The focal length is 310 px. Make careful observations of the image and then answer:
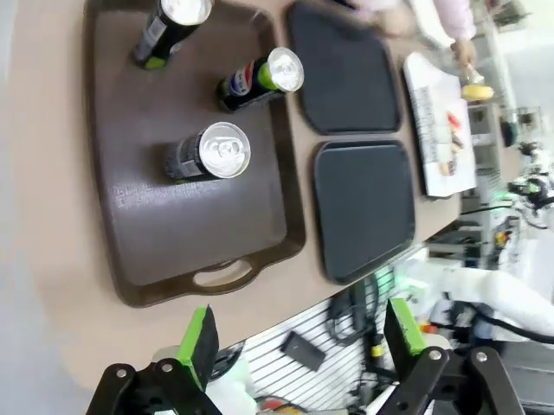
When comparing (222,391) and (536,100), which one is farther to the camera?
(536,100)

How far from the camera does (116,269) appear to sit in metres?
0.322

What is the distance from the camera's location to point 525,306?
0.671 m

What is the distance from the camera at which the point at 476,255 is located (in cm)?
234.7

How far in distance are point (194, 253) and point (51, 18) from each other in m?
0.356

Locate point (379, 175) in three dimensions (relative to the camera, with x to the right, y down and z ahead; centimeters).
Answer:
(21.9, -7.6, 64.1)

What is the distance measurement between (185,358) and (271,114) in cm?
40.9

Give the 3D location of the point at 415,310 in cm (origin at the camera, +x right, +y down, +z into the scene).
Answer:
(51.6, 36.9, 105.4)

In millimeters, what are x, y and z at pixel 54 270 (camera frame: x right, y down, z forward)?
(-246, 65, 282)

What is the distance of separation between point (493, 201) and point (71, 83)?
2.878 metres

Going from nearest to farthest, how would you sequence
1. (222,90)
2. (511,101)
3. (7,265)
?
(7,265) → (222,90) → (511,101)

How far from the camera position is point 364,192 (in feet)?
1.988

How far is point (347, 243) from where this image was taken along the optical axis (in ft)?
1.885

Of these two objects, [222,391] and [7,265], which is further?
[222,391]

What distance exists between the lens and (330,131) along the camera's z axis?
541mm

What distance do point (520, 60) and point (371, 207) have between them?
12.871 feet

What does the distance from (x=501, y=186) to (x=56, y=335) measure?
289.8cm

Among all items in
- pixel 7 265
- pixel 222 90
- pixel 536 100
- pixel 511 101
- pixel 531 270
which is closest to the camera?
pixel 7 265

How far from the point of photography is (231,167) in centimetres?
28.2

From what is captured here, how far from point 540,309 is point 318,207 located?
76.3cm

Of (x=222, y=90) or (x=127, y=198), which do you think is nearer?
(x=127, y=198)

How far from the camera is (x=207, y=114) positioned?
0.394 metres

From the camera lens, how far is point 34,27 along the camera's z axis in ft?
0.787
